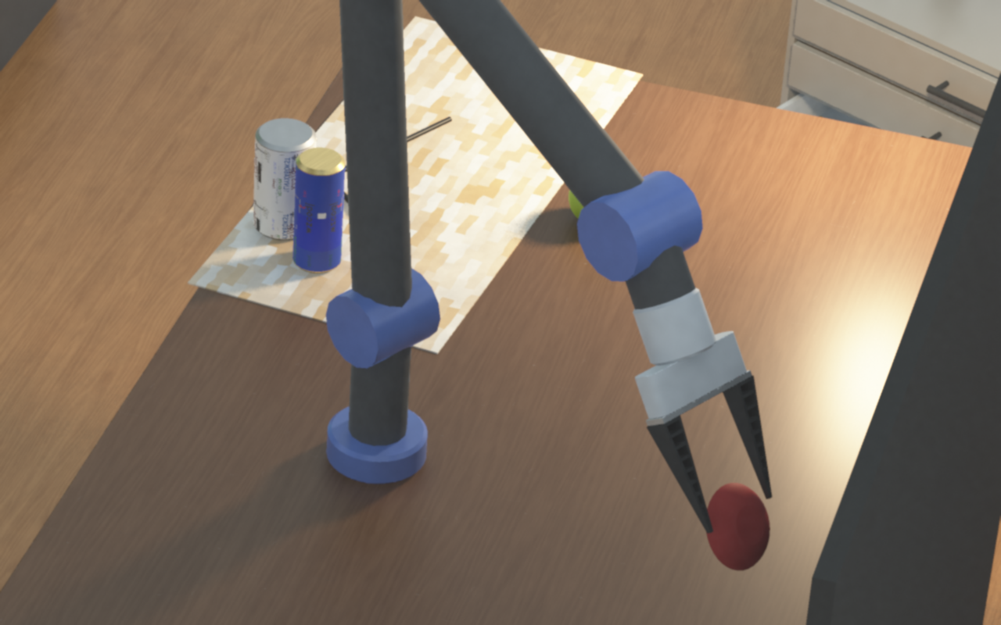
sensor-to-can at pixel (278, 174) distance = 4.24 m
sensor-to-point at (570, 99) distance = 3.55 m
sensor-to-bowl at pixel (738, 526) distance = 3.56 m
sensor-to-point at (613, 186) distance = 3.52 m
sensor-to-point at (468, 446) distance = 4.00 m
